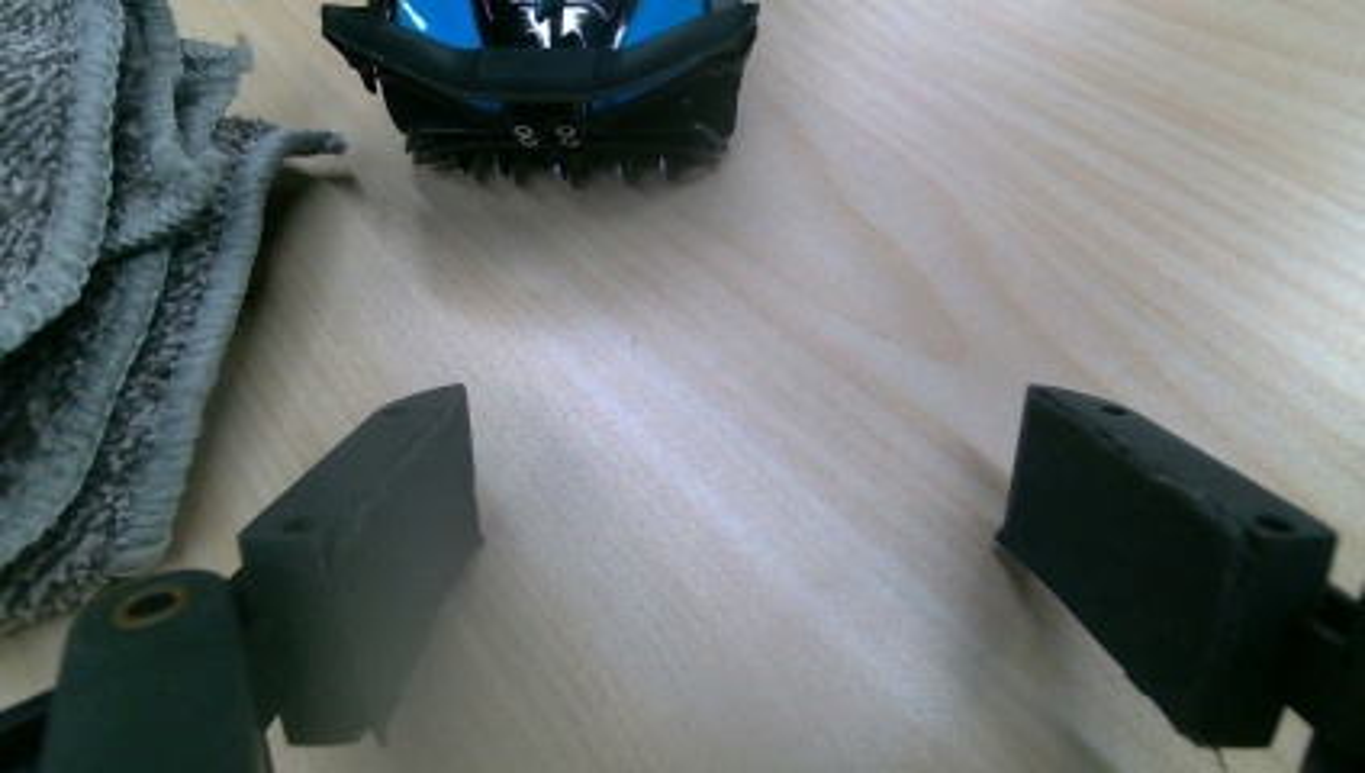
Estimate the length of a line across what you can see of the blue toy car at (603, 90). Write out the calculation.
Actual size ≈ 6.2 cm
Edges: (381, 90), (738, 90)
Size in pixels = 738 − 381 = 357 px
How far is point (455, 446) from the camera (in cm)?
8.4
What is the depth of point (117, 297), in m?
0.09
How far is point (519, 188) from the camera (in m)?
0.14
